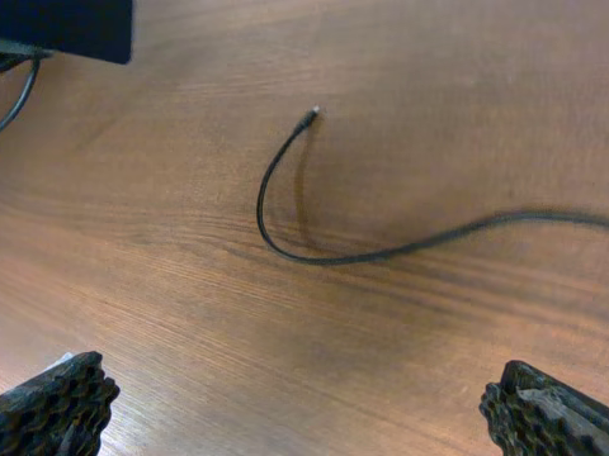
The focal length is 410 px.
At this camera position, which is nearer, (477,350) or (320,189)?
(477,350)

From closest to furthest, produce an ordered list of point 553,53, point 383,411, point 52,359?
point 383,411
point 553,53
point 52,359

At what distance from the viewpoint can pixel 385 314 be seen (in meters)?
0.255

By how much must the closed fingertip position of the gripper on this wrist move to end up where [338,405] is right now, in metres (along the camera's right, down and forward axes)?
(0.020, 0.071, 0.149)

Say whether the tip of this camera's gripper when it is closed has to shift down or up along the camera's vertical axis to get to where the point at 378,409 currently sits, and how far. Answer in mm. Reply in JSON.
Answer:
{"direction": "down", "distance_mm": 68}

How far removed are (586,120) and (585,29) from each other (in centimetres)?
7.8

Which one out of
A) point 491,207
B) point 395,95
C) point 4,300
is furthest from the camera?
point 4,300

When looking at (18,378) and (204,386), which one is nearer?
(204,386)

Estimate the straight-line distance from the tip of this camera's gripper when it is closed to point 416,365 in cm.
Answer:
15.9

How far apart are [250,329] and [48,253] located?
297mm

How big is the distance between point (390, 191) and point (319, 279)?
0.262 ft

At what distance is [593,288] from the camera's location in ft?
0.694

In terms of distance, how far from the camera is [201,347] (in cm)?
30.6

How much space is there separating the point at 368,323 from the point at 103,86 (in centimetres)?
53.1

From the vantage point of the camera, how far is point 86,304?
387 mm

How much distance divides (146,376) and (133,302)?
7.1 centimetres

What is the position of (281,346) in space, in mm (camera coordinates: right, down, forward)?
(-16, 80, 278)

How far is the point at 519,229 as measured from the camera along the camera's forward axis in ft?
0.790

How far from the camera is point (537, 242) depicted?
0.234m

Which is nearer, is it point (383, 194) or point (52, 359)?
point (383, 194)

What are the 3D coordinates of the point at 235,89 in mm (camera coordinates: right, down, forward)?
(-73, -147, 434)

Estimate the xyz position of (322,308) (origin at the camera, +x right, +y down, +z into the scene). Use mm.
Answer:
(12, 54, 276)

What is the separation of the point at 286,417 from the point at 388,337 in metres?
0.081

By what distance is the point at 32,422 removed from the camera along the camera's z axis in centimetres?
7.1

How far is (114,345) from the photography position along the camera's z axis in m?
0.347

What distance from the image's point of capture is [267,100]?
401 mm

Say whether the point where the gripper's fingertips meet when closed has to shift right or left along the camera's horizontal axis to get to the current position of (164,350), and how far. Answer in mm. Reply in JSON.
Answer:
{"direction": "left", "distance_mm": 109}
